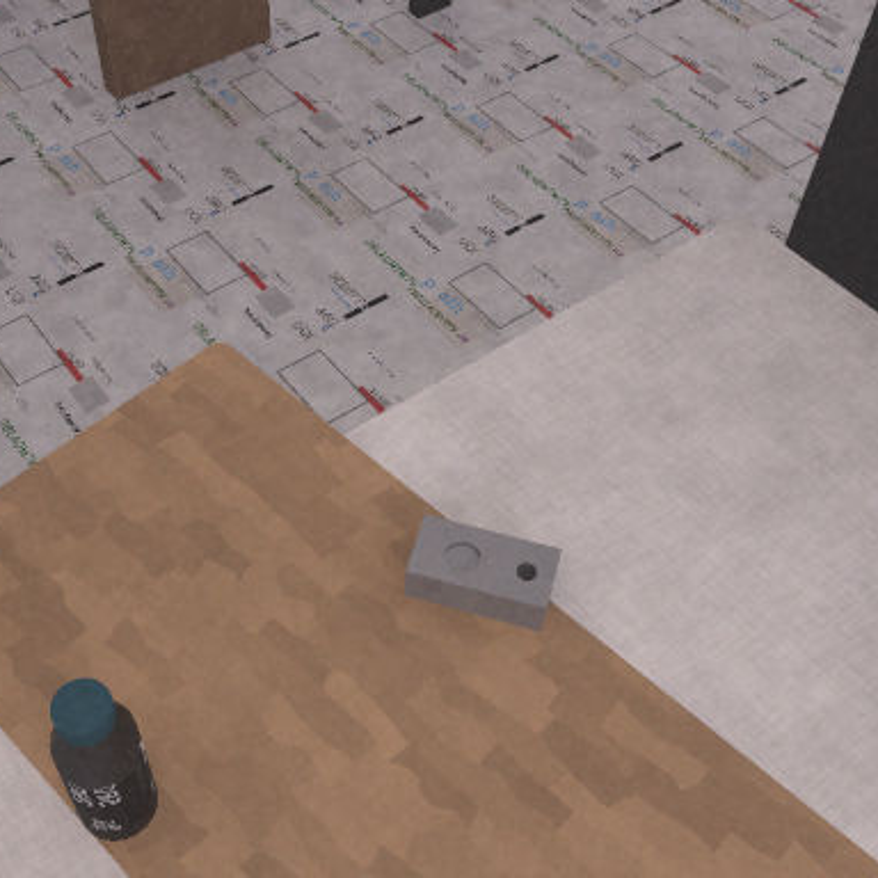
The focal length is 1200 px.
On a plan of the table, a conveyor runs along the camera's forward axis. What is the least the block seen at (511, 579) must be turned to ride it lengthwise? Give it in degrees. 79
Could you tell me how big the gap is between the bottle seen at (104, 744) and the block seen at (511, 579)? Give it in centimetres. 18.9
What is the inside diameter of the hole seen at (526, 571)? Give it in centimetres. 1.3
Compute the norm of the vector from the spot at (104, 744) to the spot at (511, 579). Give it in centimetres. 26.8
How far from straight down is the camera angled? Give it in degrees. 39
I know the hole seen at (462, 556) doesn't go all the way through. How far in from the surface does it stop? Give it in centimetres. 0.5
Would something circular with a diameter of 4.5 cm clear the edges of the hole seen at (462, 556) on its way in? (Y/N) N
